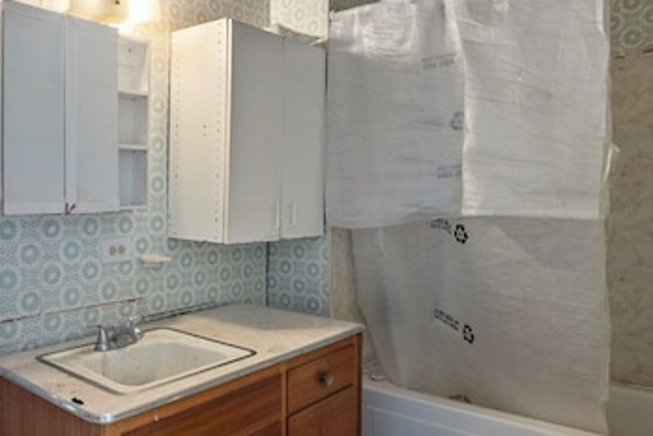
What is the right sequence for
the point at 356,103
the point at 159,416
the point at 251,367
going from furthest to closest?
the point at 356,103 > the point at 251,367 > the point at 159,416

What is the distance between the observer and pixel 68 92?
1.54 metres

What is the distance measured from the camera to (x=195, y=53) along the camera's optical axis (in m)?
1.98

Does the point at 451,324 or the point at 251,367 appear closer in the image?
the point at 251,367

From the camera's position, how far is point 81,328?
1.76 metres

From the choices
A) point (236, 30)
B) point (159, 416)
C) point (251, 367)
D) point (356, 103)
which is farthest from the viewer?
point (356, 103)

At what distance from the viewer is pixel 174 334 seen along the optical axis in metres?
1.88

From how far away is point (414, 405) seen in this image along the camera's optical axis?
235 centimetres

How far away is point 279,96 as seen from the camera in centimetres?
217

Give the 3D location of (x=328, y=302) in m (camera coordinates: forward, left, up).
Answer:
(2.48, 0.01, -0.37)

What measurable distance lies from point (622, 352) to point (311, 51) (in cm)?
192

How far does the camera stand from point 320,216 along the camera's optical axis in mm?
2434

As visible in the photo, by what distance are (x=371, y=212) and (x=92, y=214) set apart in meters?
1.15

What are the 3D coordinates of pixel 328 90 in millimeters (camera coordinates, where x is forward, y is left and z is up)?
(2414, 8, 570)

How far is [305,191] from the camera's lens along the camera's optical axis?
7.71ft

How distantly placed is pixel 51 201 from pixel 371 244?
146 centimetres

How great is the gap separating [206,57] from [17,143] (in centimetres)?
79

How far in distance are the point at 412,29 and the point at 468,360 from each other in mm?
1379

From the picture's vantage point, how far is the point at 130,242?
1929mm

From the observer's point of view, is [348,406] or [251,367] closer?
[251,367]

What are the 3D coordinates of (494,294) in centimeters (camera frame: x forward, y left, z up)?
(231, -64, -30)

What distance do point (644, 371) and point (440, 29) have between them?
68.6 inches

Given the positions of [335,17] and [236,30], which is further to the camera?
[335,17]
